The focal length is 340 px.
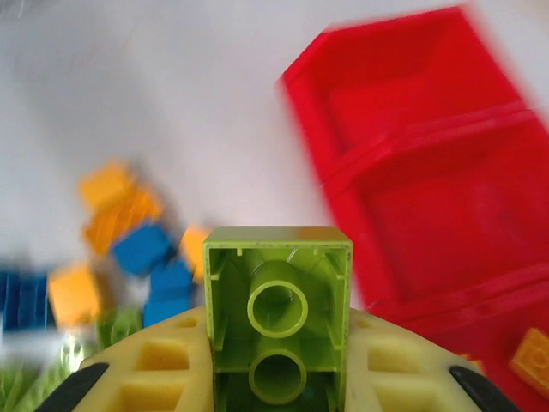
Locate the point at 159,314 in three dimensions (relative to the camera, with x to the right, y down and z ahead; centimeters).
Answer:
(-8.4, 8.0, 24.9)

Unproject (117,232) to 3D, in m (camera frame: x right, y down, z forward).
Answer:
(-0.128, 0.022, 0.278)

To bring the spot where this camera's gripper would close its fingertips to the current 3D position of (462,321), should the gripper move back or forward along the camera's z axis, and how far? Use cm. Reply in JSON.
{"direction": "forward", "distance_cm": 11.3}

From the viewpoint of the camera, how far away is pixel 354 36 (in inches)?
11.57

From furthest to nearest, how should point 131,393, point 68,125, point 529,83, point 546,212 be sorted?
1. point 529,83
2. point 68,125
3. point 546,212
4. point 131,393

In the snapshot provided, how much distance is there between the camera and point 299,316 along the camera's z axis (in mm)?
71

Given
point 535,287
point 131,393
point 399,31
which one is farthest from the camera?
point 399,31

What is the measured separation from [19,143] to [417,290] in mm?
402

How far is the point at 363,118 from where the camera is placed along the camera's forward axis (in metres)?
0.35

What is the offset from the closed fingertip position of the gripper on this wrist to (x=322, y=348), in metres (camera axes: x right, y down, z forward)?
(0.010, -0.003, -0.021)

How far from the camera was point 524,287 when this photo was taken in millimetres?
218

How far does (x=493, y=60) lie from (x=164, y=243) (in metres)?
0.32

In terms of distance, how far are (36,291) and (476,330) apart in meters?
0.36

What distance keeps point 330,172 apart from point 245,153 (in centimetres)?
9.4

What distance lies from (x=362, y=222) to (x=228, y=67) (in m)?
0.23

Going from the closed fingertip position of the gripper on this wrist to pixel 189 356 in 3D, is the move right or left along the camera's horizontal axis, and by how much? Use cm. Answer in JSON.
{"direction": "left", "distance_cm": 1.8}

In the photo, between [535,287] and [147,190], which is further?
[147,190]

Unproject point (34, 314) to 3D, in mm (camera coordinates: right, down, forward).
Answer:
(-183, 83, 256)

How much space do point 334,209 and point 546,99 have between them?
29.8 cm

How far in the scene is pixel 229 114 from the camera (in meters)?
0.35

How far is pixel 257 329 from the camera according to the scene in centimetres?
7.0

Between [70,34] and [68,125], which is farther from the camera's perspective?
[70,34]

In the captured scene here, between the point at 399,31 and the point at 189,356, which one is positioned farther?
the point at 399,31

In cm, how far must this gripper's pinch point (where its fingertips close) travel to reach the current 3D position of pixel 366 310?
18.4

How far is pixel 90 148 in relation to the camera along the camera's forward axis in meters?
0.33

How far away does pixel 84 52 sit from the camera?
0.38 m

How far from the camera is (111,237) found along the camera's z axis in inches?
10.89
